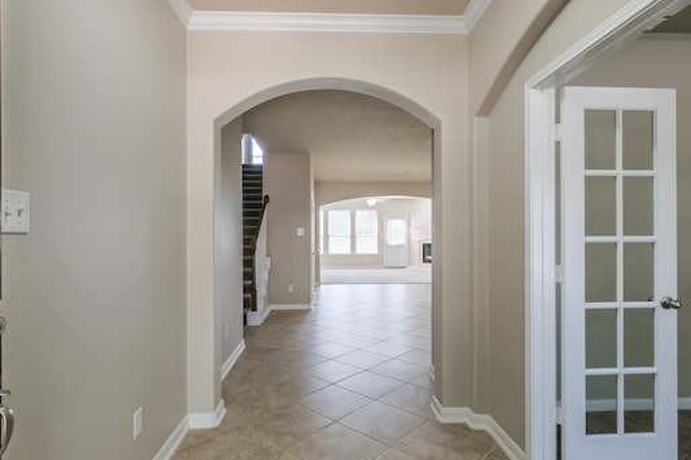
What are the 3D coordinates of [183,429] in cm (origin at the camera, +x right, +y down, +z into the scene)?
(-102, 126, 217)

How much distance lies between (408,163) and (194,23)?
5.60 m

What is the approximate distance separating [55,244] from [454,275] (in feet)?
7.01

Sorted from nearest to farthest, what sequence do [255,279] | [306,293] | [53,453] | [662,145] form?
[53,453]
[662,145]
[255,279]
[306,293]

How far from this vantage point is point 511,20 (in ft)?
6.31

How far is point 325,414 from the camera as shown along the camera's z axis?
8.15ft

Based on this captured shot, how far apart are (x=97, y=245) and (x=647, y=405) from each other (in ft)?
9.02

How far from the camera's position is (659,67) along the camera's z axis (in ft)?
8.27

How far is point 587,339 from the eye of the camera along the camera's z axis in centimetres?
206

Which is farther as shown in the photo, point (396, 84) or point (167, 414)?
point (396, 84)

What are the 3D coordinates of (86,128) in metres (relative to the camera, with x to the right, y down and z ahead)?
(-0.97, -0.38, 1.31)

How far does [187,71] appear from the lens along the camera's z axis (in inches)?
91.0

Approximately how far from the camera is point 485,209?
2.35 metres

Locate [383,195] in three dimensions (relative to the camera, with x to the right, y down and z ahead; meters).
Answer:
(1.02, -0.93, 9.74)

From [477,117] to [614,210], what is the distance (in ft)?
3.15

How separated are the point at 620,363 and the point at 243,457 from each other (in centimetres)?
208

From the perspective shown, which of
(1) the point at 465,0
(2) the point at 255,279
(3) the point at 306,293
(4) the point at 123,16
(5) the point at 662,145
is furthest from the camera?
(3) the point at 306,293

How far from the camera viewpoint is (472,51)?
7.84ft

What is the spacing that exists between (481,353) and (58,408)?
87.3 inches

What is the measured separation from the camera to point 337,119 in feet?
15.1

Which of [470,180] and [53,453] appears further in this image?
[470,180]

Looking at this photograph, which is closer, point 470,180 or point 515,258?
point 515,258

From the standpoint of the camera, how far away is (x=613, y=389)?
6.67ft
